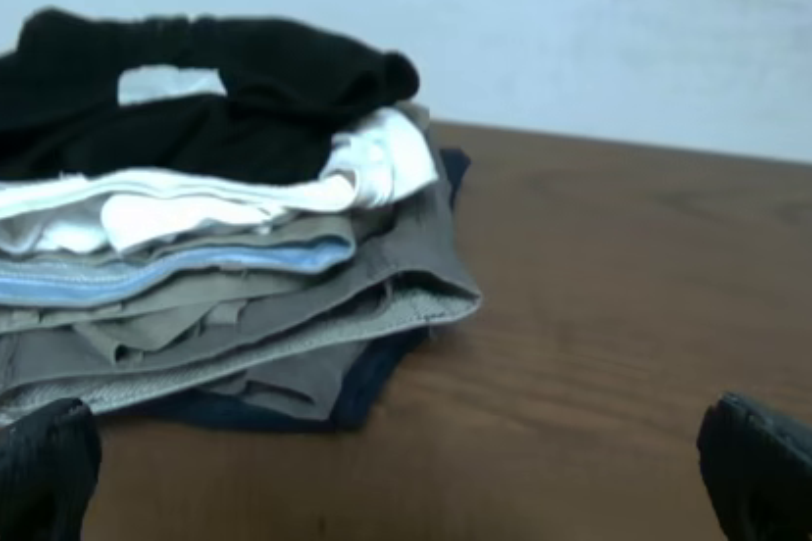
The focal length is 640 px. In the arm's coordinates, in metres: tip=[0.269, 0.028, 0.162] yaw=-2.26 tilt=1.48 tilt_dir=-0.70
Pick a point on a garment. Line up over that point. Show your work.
Garment: pixel (77, 214)
Going straight down, the gripper lands: below the image
Gap right in the image ≈ -0.117 m
Gap up in the image ≈ 0.138 m
Image right, in the arm's axes = (cos(yaw), sin(yaw)) = (cos(-2.26), sin(-2.26)) = (-0.636, -0.772)
Image up, in the arm's axes = (-sin(yaw), cos(yaw)) = (0.772, -0.636)
Move = gap right × image right + gap up × image up = -0.117 × (-0.636, -0.772) + 0.138 × (0.772, -0.636) = (0.181, 0.003) m
New position = tip + move = (0.269, 0.028) + (0.181, 0.003) = (0.450, 0.031) m
Length of the move = √(0.181² + 0.003²) = 0.181 m
Already lined up (within 0.02 m)? 0.181 ≥ 0.02, so no
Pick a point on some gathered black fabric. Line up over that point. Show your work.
Gathered black fabric: pixel (30, 122)
Going straight down, the gripper lands: below the image
Gap right in the image ≈ -0.144 m
Gap up in the image ≈ 0.169 m
Image right, in the arm's axes = (cos(yaw), sin(yaw)) = (cos(-2.26), sin(-2.26)) = (-0.636, -0.772)
Image up, in the arm's axes = (-sin(yaw), cos(yaw)) = (0.772, -0.636)
Move = gap right × image right + gap up × image up = -0.144 × (-0.636, -0.772) + 0.169 × (0.772, -0.636) = (0.222, 0.004) m
New position = tip + move = (0.269, 0.028) + (0.222, 0.004) = (0.491, 0.032) m
Length of the move = √(0.222² + 0.004²) = 0.222 m
Already lined up (within 0.02 m)? 0.222 ≥ 0.02, so no
